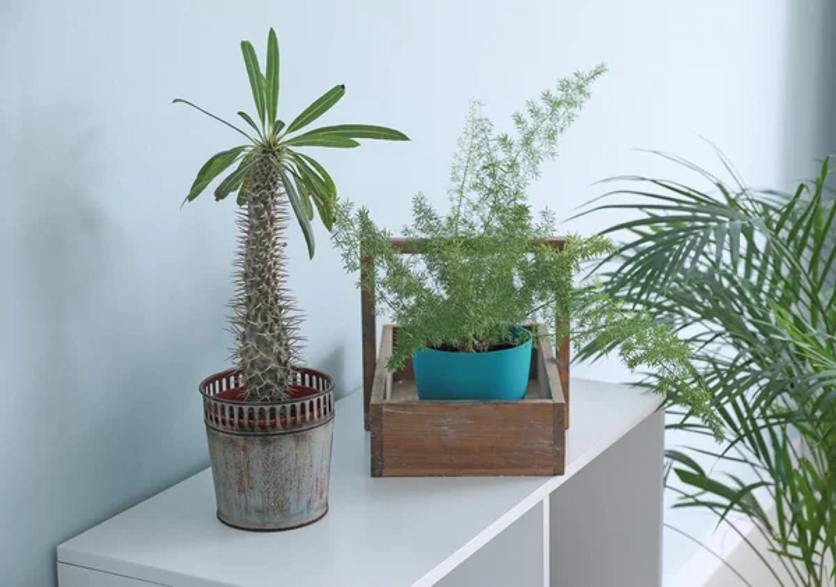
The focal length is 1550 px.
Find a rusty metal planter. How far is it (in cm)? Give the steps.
Pixel: (269, 452)
Opposite edges: (238, 371), (273, 530)
Size in the image = sqrt((273 - 238)**2 + (530 - 371)**2) = 163 px
True size ~ 18.6 cm
Distance = focal length * true size / size in the image = 1550 * 18.6 / 163 = 176.9 cm
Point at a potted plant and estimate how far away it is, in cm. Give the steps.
Pixel: (266, 318)
Opposite edges: (266, 527), (275, 34)
Size in the image = sqrt((275 - 266)**2 + (527 - 34)**2) = 493 px
True size ~ 56.5 cm
Distance = focal length * true size / size in the image = 1550 * 56.5 / 493 = 177.6 cm
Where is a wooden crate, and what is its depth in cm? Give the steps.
Pixel: (371, 324)
Opposite edges: (362, 318), (569, 343)
Size in the image = sqrt((569 - 362)**2 + (343 - 318)**2) = 209 px
True size ~ 28.1 cm
Distance = focal length * true size / size in the image = 1550 * 28.1 / 209 = 208.4 cm
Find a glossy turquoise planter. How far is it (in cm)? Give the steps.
Pixel: (474, 374)
Opposite edges: (415, 378), (530, 367)
Size in the image = sqrt((530 - 415)**2 + (378 - 367)**2) = 116 px
True size ~ 14.7 cm
Distance = focal length * true size / size in the image = 1550 * 14.7 / 116 = 196.4 cm
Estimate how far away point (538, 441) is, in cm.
195.5
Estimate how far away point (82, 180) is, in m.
1.827
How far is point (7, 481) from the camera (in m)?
1.771
